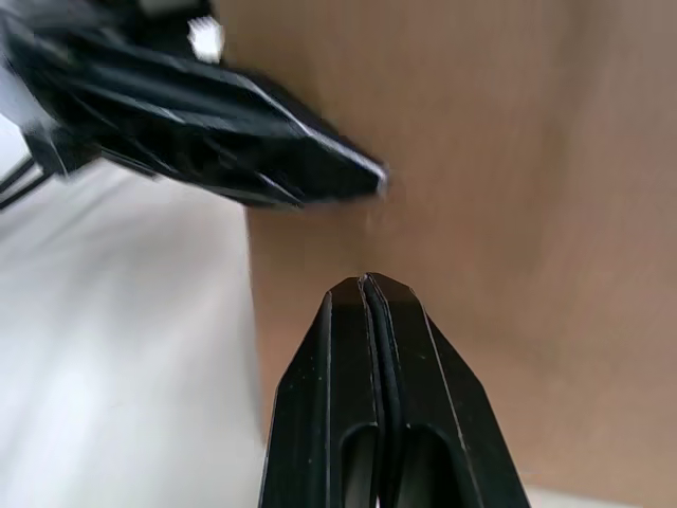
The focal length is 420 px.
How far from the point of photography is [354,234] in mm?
102

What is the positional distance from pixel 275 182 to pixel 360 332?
4.0 cm

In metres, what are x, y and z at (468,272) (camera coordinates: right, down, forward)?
(0.032, 0.004, 0.098)

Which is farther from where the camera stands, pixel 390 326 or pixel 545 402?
pixel 545 402

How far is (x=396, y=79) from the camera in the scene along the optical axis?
0.08 metres

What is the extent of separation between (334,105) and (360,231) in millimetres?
30

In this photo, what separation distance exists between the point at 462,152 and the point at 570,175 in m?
0.02

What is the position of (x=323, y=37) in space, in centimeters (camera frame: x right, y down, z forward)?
(-0.2, -4.3, 8.3)

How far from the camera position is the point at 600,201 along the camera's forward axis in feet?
0.27

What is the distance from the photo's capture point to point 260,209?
0.10 meters

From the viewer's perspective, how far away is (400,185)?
0.307 feet

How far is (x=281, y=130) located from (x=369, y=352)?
0.05m

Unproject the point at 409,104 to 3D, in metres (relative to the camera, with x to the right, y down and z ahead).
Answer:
(0.016, -0.031, 0.085)

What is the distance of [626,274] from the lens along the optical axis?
89 mm

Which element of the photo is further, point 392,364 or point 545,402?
point 545,402

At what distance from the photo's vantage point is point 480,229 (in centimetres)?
9.3

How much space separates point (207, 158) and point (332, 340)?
5.4cm

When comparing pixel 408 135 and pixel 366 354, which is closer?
pixel 366 354

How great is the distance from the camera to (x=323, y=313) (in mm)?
73

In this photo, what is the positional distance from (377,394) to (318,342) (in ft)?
0.04

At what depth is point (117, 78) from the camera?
0.09 m
